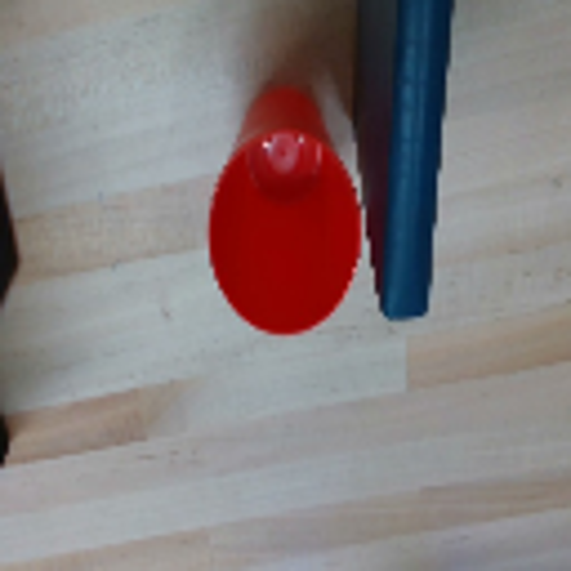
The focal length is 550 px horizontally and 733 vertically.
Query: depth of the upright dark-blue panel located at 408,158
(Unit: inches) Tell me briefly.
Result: Estimated at 7.6 inches.
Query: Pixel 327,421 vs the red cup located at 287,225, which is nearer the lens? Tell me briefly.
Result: The red cup located at 287,225 is nearer the lens.
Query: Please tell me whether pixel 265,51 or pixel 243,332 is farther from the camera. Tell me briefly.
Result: My answer is pixel 243,332.
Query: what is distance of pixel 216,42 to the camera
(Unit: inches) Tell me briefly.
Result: It's about 12.4 inches away.
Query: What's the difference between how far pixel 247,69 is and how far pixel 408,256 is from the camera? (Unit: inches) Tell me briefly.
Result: 4.5 inches more distance.
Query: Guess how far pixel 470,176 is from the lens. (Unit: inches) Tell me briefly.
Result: Somewhere near 13.6 inches.
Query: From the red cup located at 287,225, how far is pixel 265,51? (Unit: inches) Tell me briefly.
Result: That's roughly 3.0 inches.
